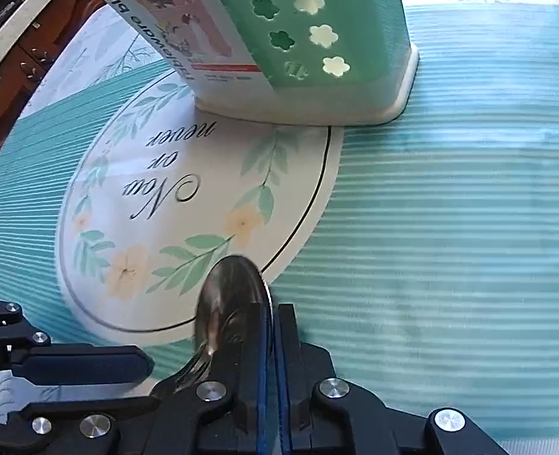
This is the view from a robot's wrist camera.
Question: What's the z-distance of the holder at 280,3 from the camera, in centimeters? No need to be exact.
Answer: 12 cm.

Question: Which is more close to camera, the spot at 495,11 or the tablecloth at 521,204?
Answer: The tablecloth at 521,204.

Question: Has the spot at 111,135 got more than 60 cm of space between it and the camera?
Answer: Nope.

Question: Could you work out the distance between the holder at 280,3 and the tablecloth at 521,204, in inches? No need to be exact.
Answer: 5 in.

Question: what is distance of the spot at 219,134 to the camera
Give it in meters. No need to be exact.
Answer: 0.21 m.

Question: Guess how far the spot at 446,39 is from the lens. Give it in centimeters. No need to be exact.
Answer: 18 cm.

